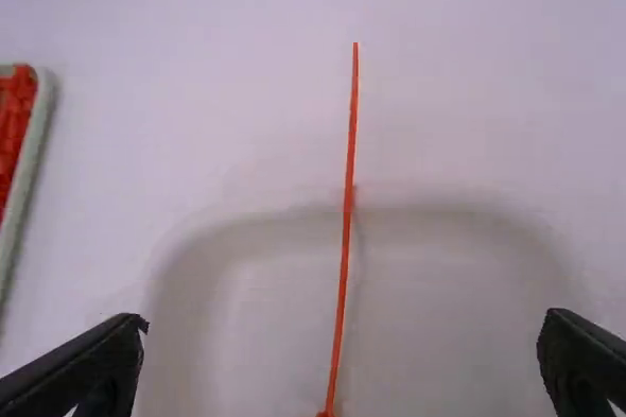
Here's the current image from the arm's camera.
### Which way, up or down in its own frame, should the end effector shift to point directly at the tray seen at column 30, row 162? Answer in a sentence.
Shift down.

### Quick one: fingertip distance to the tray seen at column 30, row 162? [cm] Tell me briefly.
Close to 27.6 cm.

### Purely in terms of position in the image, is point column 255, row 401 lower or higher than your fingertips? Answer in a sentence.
In the image, point column 255, row 401 appears lower than the fingertips.

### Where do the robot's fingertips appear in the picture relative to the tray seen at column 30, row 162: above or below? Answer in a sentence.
In the picture, the robot's fingertips are below the tray seen at column 30, row 162.

